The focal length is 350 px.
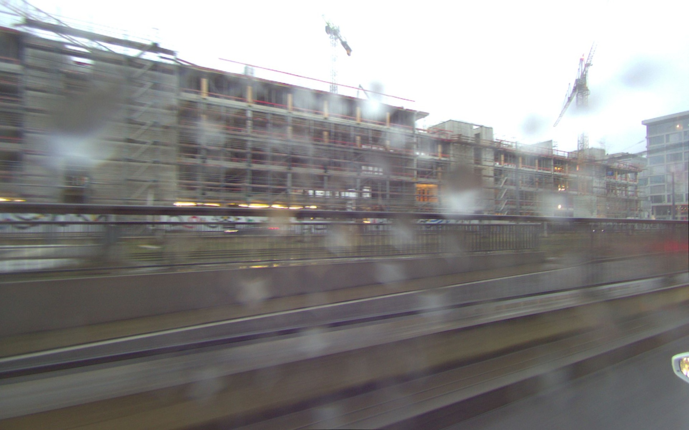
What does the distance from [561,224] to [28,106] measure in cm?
4543

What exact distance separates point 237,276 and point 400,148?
55.7 metres

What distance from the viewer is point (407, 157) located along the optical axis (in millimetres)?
59495

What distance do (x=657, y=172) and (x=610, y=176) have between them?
2114 cm

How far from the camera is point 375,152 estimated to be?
55094 mm

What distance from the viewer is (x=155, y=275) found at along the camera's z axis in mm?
7081

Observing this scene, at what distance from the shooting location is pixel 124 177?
125ft

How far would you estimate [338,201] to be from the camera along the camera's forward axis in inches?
1937

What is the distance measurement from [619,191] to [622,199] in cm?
2706

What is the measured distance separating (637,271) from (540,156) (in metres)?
82.3

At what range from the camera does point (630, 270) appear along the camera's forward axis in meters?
5.39

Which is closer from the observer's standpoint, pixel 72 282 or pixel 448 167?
pixel 72 282

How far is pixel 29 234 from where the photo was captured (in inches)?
965

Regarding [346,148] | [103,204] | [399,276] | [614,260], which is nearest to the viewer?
[614,260]

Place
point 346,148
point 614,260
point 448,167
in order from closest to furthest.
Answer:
point 614,260, point 346,148, point 448,167

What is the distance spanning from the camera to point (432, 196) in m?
65.3

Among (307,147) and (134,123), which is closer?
(134,123)

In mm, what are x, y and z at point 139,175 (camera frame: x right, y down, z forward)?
(-22976, -4505, 39136)

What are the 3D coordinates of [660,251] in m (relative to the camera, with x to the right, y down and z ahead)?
(5.32, 0.55, 5.99)

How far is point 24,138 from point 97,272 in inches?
1550

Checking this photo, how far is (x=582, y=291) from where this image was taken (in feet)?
15.2

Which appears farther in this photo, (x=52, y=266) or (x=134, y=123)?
(x=134, y=123)

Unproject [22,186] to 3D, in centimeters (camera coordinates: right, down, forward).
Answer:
(-3140, -288, 3421)
